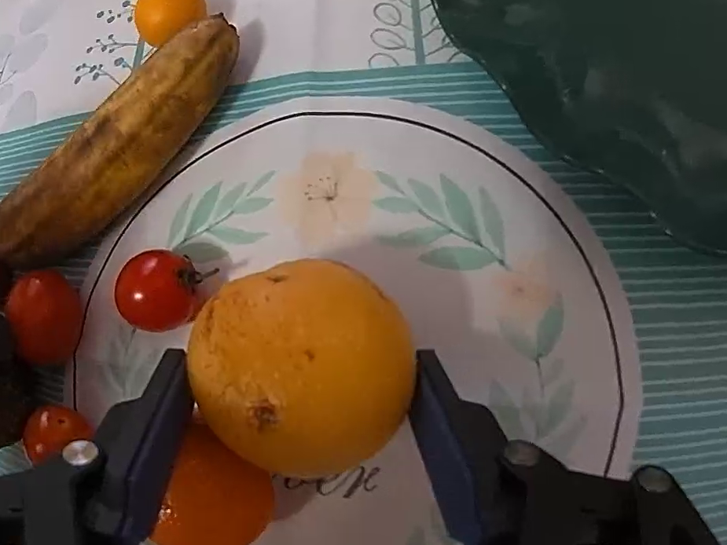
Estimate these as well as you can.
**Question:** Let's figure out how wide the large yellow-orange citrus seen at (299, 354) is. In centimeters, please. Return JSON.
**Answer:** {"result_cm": 4.9}

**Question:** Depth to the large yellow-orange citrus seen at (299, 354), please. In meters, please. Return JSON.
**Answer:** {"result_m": 0.093}

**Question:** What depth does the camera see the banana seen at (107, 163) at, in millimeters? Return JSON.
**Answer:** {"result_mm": 158}

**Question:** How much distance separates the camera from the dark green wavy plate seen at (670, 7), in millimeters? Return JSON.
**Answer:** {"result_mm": 120}

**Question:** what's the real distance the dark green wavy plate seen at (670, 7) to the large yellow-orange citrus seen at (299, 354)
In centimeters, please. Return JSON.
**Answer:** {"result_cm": 17.3}

